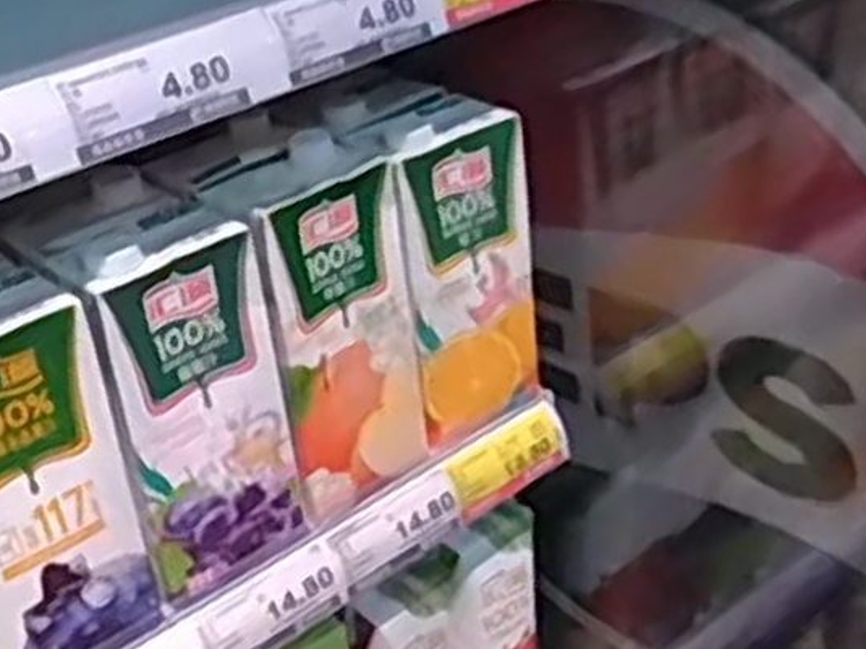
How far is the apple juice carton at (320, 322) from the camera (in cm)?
71.2
